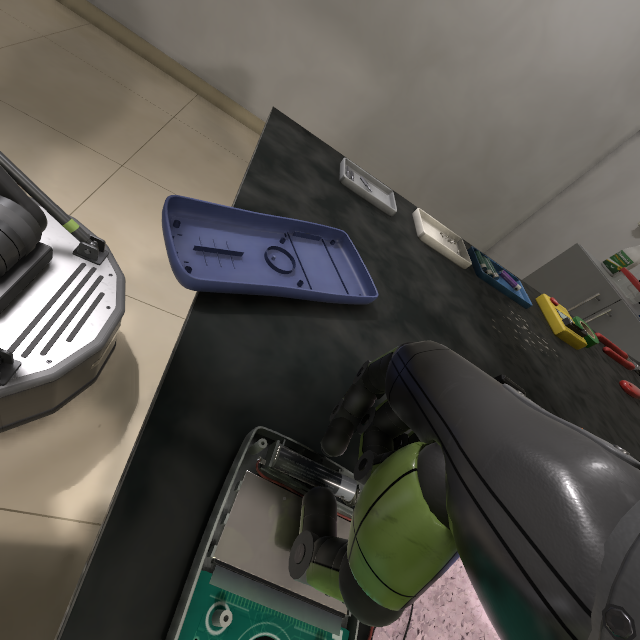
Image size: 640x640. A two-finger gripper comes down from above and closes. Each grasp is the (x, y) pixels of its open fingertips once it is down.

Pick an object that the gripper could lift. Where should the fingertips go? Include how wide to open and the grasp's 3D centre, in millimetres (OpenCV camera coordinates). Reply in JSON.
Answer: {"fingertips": [[252, 206], [313, 253]], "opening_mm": 66, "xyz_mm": [-32, -78, 294]}

